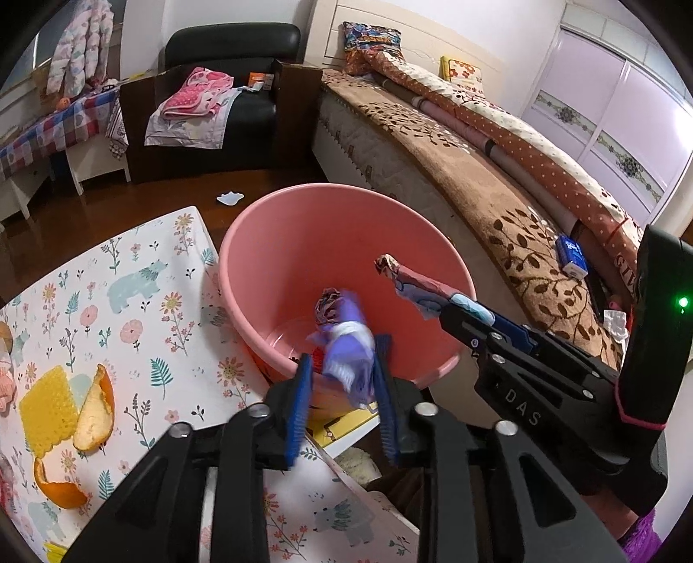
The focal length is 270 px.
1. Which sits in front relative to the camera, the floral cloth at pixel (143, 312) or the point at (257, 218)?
The floral cloth at pixel (143, 312)
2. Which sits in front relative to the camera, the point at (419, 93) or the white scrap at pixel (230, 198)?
The point at (419, 93)
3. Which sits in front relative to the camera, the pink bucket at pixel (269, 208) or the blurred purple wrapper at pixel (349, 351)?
The blurred purple wrapper
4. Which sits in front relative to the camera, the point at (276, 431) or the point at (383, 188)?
The point at (276, 431)
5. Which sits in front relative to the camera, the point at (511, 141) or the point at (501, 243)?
The point at (501, 243)
